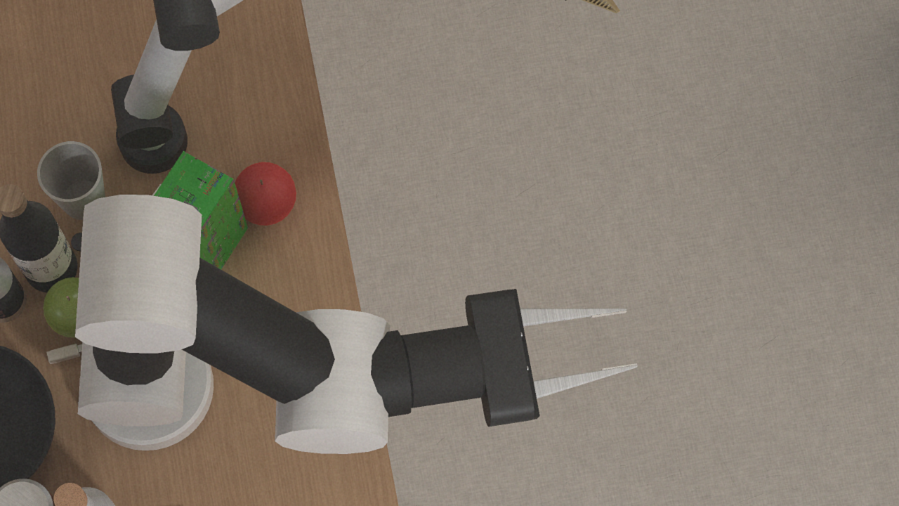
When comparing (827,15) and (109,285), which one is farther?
(827,15)

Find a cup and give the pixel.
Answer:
[71, 176]

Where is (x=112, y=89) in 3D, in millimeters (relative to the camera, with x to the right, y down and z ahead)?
(-369, -179, 2293)

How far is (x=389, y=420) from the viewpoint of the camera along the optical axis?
3.237 m

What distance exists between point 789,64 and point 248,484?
4.909 ft

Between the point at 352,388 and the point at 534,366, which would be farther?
the point at 534,366

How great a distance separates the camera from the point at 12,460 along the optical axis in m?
2.270

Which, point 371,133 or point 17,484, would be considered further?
point 371,133

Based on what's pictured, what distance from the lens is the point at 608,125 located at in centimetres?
338.8

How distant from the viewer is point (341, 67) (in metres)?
3.421

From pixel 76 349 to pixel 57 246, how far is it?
0.132 meters

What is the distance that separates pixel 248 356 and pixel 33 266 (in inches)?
15.94

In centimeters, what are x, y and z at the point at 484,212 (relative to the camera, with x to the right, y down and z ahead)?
(5.7, -6.5, 334.3)

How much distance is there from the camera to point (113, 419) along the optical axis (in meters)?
2.195

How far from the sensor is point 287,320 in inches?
77.48

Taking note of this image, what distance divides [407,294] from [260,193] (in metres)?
1.016

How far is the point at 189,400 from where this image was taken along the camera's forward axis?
2260 millimetres

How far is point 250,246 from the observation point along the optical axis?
92.58 inches
